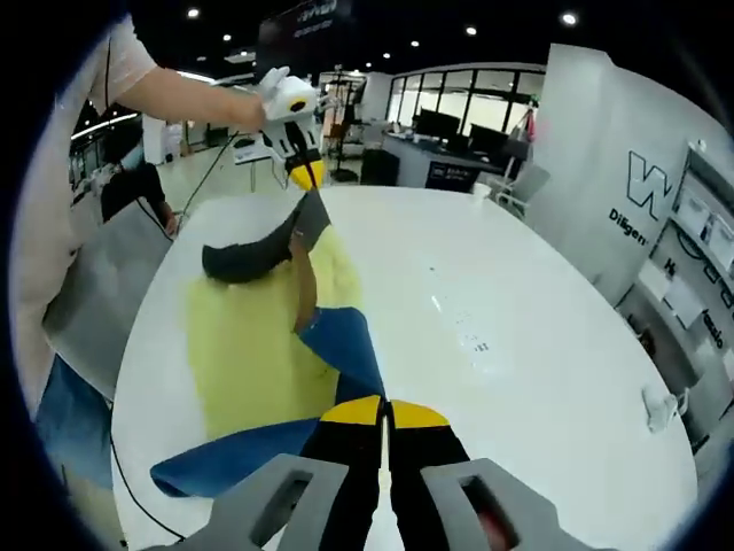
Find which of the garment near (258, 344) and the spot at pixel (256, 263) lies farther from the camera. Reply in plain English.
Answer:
Between the garment near (258, 344) and the spot at pixel (256, 263), the greater distance from the camera belongs to the spot at pixel (256, 263).
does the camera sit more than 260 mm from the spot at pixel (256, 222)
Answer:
Yes.
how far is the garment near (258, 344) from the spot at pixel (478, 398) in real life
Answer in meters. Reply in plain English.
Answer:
Between the spot at pixel (478, 398) and the garment near (258, 344), the distance is 0.307 m.
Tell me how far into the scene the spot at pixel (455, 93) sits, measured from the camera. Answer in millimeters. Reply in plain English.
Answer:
The spot at pixel (455, 93) lies at roughly 3482 mm from the camera.
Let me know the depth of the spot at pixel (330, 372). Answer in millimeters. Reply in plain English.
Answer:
Along the camera's viewing axis, the spot at pixel (330, 372) is 287 mm out.
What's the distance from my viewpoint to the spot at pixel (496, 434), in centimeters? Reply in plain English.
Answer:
Measured from the camera, the spot at pixel (496, 434) is 24.2 cm away.
